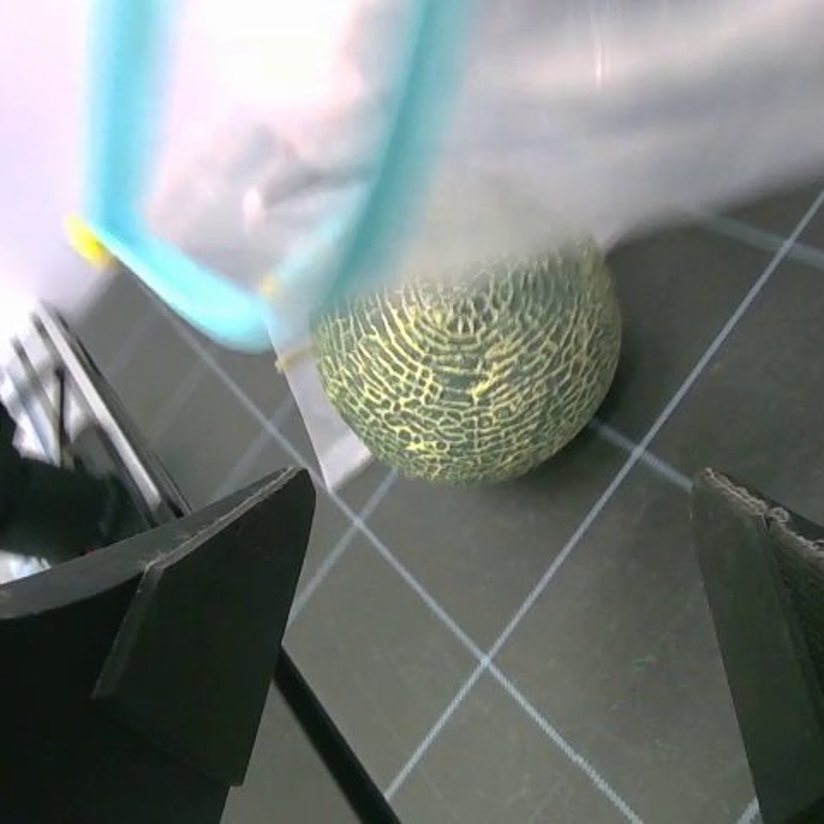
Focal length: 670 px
I want to know the distance between the gripper fingertips and the green melon at (x=464, y=378).
Answer:
About 0.076 metres from the green melon at (x=464, y=378).
